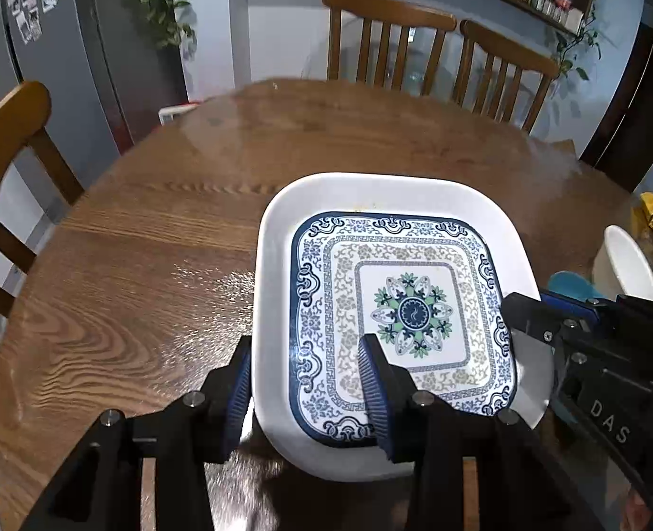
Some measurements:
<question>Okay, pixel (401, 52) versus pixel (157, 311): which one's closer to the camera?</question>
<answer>Pixel (157, 311)</answer>
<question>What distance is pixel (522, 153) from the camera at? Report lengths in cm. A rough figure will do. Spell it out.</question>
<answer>Thirty-four centimetres</answer>
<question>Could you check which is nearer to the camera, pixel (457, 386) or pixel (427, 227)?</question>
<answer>Pixel (457, 386)</answer>
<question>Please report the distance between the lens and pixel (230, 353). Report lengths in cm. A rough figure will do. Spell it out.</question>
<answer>Sixteen centimetres</answer>
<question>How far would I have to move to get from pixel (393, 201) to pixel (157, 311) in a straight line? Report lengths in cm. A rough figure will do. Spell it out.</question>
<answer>Seventeen centimetres</answer>
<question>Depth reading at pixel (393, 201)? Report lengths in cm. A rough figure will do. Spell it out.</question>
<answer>Sixteen centimetres</answer>
